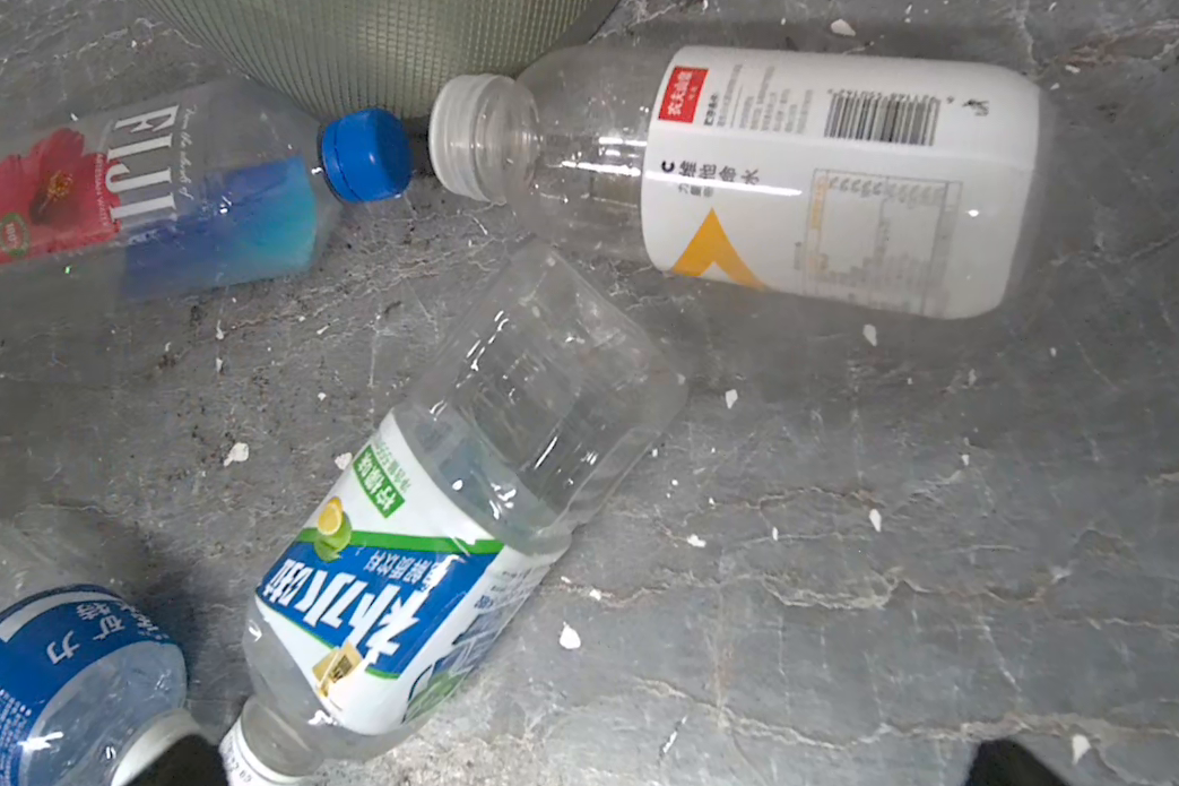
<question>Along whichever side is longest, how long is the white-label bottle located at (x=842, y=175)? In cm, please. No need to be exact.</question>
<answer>Roughly 19 cm</answer>
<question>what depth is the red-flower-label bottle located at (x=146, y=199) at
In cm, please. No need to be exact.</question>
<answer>Roughly 27 cm</answer>
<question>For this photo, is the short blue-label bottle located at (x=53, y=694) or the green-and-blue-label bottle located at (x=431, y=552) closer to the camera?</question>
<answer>The green-and-blue-label bottle</answer>
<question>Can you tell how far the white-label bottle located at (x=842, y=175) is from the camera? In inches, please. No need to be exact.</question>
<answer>Roughly 8 in</answer>
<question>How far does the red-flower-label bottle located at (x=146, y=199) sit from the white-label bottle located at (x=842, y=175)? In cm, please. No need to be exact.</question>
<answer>Roughly 24 cm</answer>
